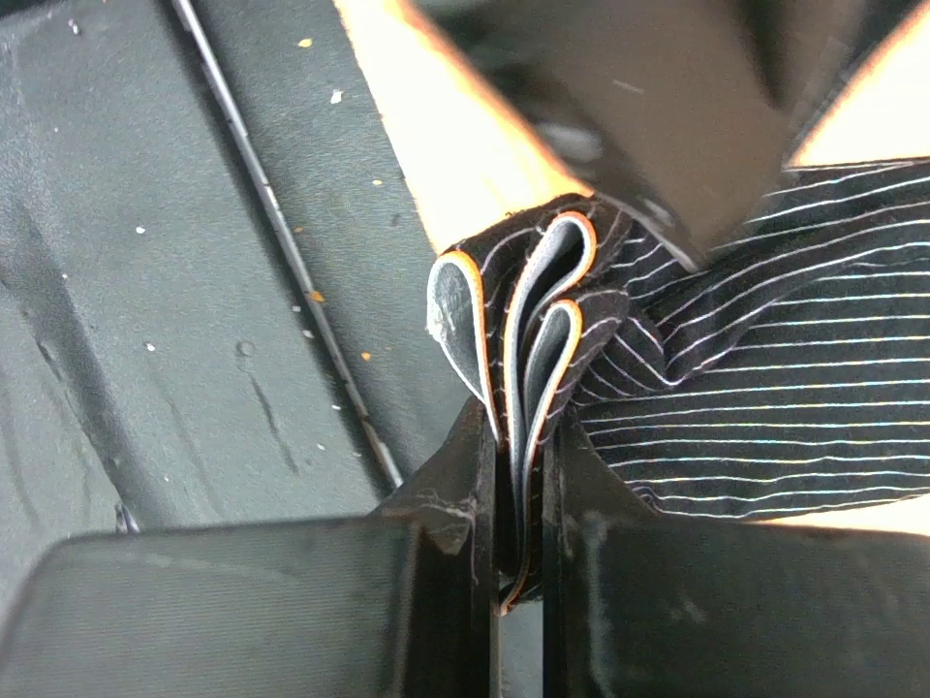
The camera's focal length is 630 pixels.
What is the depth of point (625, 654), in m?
0.031
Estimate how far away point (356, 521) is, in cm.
3.5
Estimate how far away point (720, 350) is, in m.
0.161
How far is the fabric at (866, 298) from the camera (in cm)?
17.0
